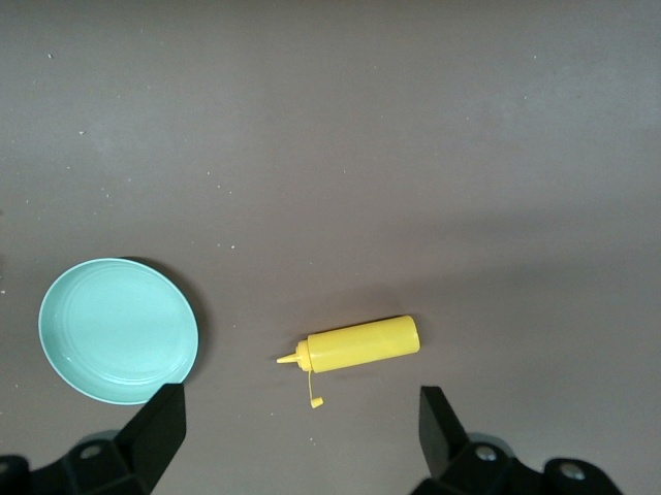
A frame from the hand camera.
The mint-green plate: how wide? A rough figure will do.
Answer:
Something like 20 centimetres.
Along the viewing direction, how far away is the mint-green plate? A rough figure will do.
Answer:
Approximately 52 centimetres.
